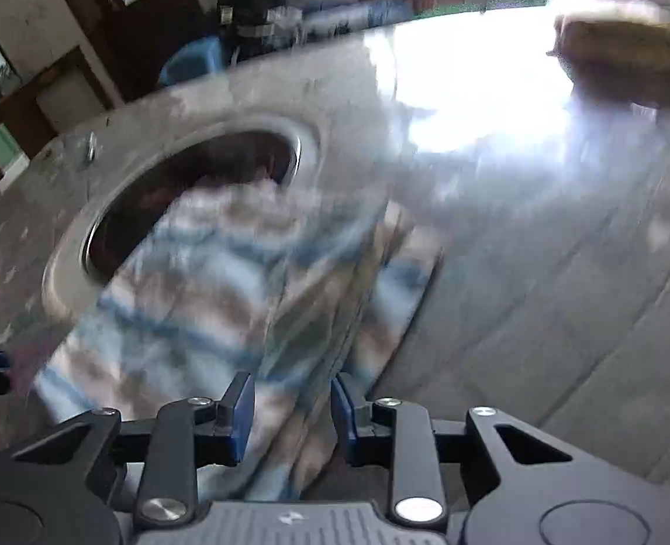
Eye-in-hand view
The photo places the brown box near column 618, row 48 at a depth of 31.8 centimeters.
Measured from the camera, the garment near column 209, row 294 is 23.0 centimeters away.
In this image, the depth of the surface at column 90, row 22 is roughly 209.8 centimeters.
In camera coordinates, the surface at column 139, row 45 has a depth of 227.4 centimeters.
